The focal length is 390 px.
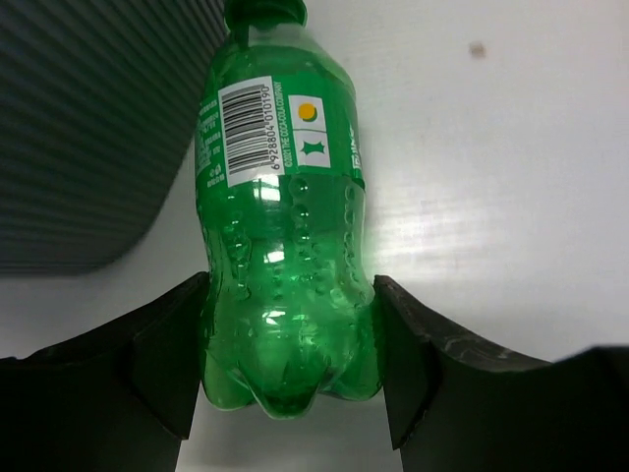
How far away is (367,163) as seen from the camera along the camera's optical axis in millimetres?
163

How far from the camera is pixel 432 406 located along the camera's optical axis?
7.3 centimetres

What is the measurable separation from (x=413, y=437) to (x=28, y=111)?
0.420 feet

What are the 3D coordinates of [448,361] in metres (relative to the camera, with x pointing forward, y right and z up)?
(0.067, 0.025, -0.021)

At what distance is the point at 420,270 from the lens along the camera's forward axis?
0.498 ft

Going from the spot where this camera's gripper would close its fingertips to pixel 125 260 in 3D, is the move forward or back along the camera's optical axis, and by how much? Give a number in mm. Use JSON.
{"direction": "forward", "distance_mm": 32}

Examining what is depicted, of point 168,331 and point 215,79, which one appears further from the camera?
point 215,79

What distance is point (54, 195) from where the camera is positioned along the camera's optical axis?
125 mm

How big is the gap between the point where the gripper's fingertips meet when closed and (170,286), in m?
0.06

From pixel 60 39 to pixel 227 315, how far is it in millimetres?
87

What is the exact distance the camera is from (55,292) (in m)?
0.19

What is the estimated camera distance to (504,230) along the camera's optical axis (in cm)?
14.7

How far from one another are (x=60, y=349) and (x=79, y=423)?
0.02 meters

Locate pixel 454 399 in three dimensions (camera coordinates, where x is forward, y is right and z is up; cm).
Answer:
(6.2, 2.4, -2.6)

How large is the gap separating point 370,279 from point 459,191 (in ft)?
0.16

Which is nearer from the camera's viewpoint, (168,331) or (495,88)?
(168,331)

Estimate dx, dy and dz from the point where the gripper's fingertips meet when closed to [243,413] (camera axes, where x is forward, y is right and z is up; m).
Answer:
(0.009, -0.021, -0.055)

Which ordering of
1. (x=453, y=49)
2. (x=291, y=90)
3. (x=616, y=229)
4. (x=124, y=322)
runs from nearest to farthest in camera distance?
(x=124, y=322) < (x=291, y=90) < (x=616, y=229) < (x=453, y=49)

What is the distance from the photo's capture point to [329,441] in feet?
0.49

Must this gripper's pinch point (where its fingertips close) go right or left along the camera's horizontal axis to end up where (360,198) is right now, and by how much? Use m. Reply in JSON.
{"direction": "right", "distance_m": 0.023}

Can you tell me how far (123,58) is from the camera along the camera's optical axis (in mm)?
123

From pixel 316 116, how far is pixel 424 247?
0.227 ft

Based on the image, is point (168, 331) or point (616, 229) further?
point (616, 229)

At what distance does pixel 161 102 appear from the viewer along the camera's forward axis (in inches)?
5.84

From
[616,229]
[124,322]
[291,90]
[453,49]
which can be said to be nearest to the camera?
[124,322]

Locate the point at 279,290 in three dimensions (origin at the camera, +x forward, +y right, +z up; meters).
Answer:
(0.108, -0.008, -0.014)

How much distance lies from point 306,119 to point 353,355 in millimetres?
71
